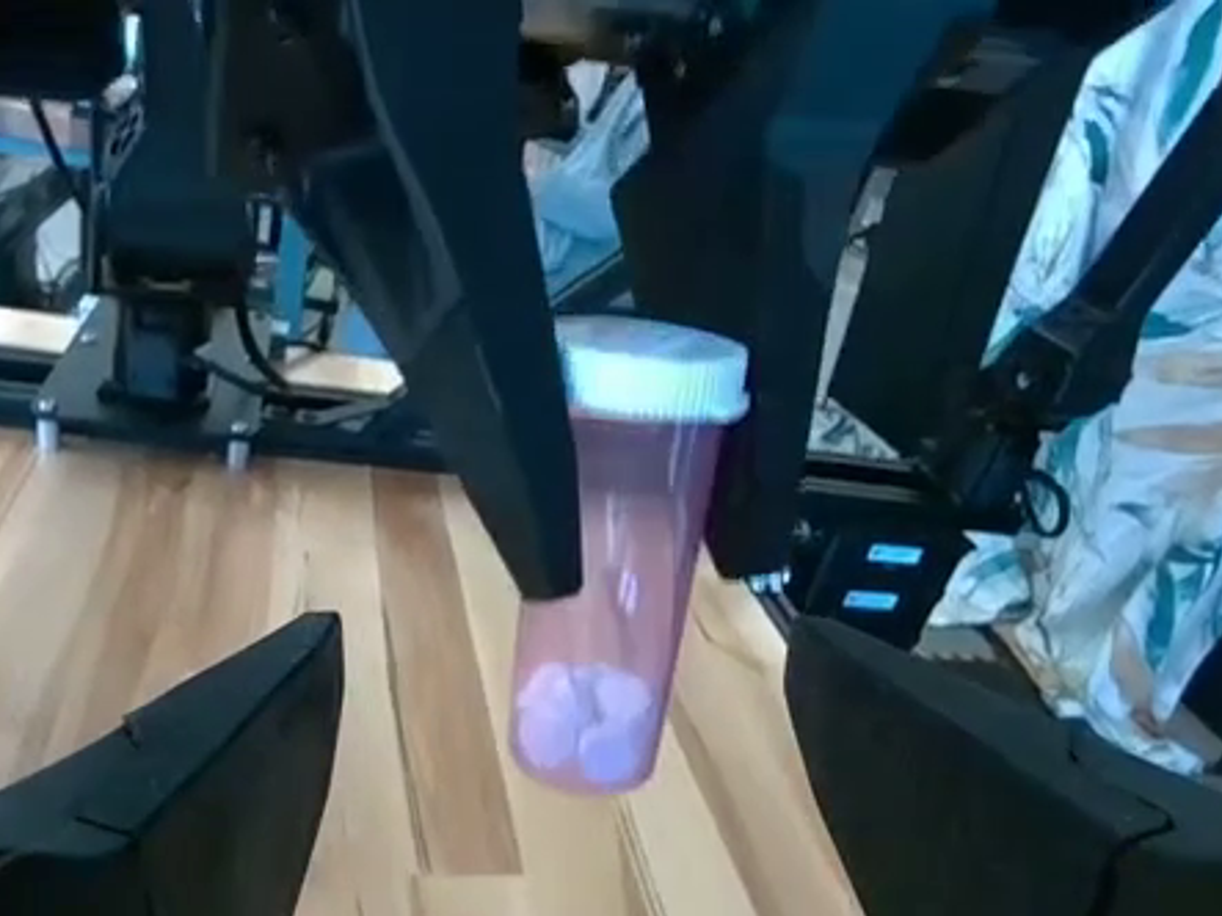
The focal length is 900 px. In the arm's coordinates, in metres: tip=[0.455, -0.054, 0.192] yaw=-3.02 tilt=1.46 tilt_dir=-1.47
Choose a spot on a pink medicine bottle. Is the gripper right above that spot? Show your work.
Pink medicine bottle: at (613, 591)
Where the gripper would land: (584, 660)
Error right in the image ~ 0.003 m
Error up in the image ~ 0.006 m
Image right, in the arm's axes = (cos(yaw), sin(yaw)) = (cos(-3.02), sin(-3.02)) = (-0.993, -0.121)
Image up, in the arm's axes = (-sin(yaw), cos(yaw)) = (0.121, -0.993)
Move = error right * image right + error up * image up = 0.003 * (-0.993, -0.121) + 0.006 * (0.121, -0.993) = (-0.002, -0.006) m
Goal = tip + move = (0.455, -0.054) + (-0.002, -0.006) = (0.453, -0.060) m
Length of the move = sqrt((-0.002)**2 + (-0.006)**2) = 0.006 m
Lined up (within 0.02 m)? 0.006 < 0.02, so yes
